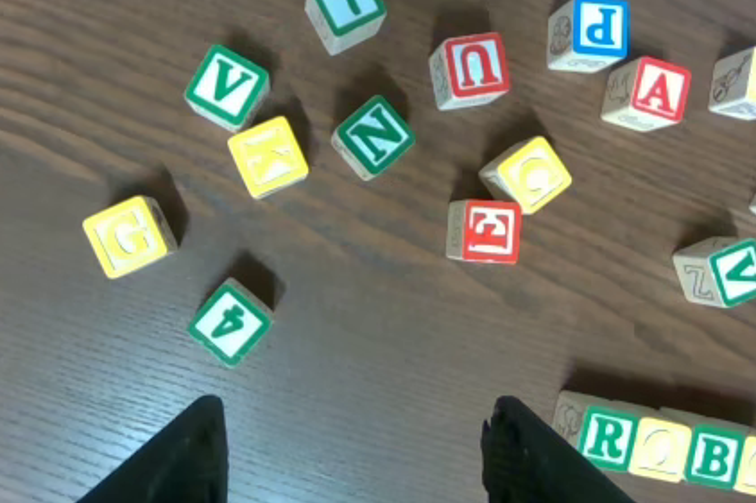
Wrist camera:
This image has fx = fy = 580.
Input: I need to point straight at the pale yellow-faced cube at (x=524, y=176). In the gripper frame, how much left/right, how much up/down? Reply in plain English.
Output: The gripper should go 8.6 centimetres right and 3.4 centimetres down.
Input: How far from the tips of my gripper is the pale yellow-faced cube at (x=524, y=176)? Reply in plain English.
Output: 22.1 centimetres away.
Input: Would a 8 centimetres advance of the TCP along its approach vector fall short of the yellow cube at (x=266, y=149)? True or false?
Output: true
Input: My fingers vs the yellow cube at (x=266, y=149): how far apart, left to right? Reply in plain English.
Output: About 4.0 centimetres left.
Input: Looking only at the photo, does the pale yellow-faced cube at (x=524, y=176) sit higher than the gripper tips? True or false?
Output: True.
